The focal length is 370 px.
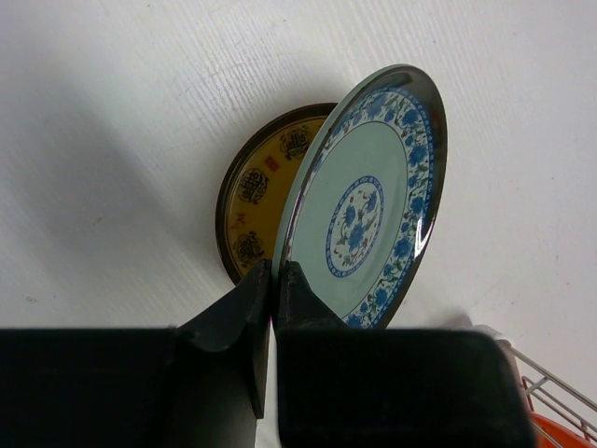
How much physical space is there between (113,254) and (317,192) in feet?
0.476

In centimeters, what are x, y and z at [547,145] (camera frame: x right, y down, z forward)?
(21.5, -6.9, 30.4)

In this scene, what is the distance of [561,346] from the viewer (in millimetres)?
379

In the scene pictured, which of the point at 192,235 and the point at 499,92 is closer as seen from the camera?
the point at 192,235

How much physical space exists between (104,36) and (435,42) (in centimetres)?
21.1

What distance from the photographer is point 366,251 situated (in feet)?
0.668

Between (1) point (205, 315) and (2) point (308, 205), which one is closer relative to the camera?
(1) point (205, 315)

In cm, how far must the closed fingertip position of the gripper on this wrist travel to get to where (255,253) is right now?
9.7

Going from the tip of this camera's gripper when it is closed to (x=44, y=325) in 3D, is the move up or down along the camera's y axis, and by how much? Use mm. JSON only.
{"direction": "down", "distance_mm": 44}

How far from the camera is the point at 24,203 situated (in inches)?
8.11

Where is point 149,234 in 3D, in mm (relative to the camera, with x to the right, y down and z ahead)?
(-89, 4, 230)

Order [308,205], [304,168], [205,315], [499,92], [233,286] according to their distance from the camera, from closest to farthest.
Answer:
[205,315]
[304,168]
[308,205]
[233,286]
[499,92]

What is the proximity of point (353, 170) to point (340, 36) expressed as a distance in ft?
0.378

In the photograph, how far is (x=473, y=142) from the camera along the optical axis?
28.3 centimetres

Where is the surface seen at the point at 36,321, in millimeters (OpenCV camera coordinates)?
(-158, 58, 224)

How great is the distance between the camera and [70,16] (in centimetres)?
19.1

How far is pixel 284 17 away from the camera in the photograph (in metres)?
0.221

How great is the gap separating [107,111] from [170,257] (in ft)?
0.309

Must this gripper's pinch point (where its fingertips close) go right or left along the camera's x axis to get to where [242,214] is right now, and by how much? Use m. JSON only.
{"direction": "left", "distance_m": 0.026}

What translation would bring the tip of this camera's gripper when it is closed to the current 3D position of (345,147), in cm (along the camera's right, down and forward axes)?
(2.9, -5.1, 1.0)

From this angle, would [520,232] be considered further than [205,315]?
Yes

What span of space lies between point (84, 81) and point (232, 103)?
82 millimetres

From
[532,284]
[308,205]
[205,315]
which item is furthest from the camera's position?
[532,284]

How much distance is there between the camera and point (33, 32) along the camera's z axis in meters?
0.188

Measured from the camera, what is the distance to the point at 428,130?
190 mm

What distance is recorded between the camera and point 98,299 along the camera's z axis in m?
0.231

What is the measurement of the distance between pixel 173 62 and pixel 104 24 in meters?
0.038
